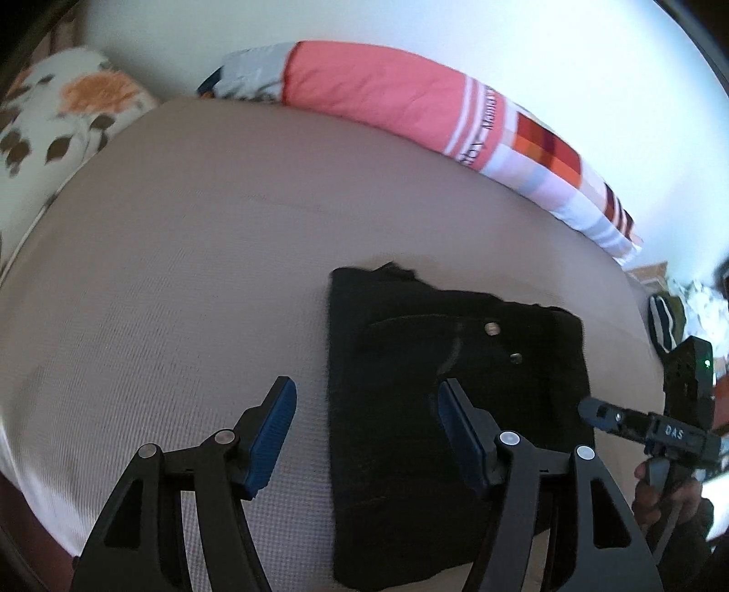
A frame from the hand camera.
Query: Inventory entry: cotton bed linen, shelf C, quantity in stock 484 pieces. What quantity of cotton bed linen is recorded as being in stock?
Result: The recorded quantity is 484 pieces.
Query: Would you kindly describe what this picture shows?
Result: A black gripper with blue-padded fingers is positioned above a dark garment lying on a beige bed, with a pink and striped fabric bundle along the far edge and a floral pillow at the upper left.
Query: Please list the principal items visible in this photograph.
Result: Dark garment, bed, multicoloured fabric bundle, floral pillow, black gripper fingers
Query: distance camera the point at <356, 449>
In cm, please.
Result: ~13.9 centimetres.
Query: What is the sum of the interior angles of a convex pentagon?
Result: 540 degrees
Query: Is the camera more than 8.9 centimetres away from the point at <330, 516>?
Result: Yes.
